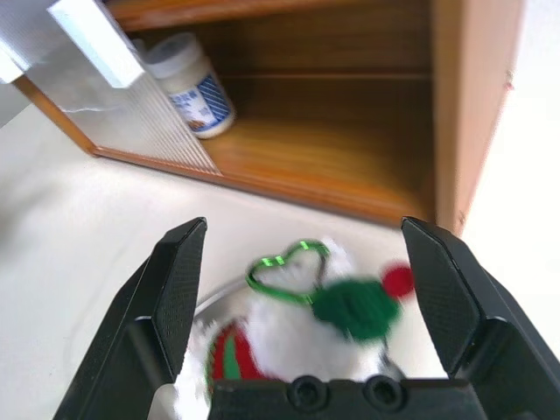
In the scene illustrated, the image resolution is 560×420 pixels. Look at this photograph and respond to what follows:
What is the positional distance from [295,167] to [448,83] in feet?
0.596

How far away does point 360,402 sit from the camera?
0.060 m

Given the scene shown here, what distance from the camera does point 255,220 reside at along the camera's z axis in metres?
0.300

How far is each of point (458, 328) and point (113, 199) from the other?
43.0 centimetres

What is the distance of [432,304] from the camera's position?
0.294 feet

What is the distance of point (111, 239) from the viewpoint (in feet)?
1.240

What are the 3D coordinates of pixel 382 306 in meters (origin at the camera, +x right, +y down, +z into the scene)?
(0.040, 0.036, 0.128)

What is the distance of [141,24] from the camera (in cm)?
22.3

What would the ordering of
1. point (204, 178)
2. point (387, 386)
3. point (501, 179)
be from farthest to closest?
point (204, 178) > point (501, 179) > point (387, 386)

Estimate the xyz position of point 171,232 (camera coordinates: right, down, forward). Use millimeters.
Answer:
(-30, 6, 98)

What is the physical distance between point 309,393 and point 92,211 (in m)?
0.438

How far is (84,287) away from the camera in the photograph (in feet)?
1.151

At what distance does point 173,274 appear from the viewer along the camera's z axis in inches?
3.17

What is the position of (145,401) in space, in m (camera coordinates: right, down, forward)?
(-0.027, 0.040, 0.071)

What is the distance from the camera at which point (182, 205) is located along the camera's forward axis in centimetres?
36.0

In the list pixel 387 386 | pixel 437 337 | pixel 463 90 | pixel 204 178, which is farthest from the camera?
pixel 204 178

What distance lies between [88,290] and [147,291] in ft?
1.057

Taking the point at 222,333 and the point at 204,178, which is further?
the point at 204,178

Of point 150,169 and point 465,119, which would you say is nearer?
point 465,119

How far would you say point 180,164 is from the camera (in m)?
0.371

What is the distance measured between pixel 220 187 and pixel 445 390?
0.314 m

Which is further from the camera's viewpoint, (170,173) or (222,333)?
(170,173)

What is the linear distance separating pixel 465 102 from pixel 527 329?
123 millimetres
